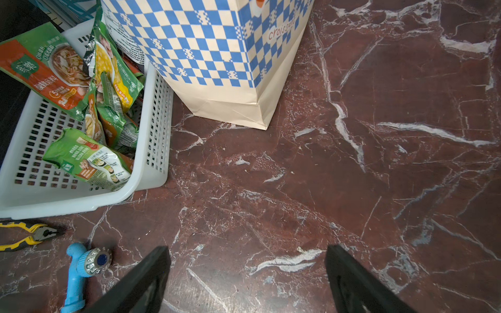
Input: If the white perforated plastic basket seen at x=39, y=191 were shoved to the left across the picture, would it head toward the middle or the edge?
(a) the edge (b) the middle
Output: a
Input: Nudging the white perforated plastic basket seen at x=39, y=191 so it sits nearer the image's vertical centre line means moving it which way, left or right?
(a) left (b) right
Output: b
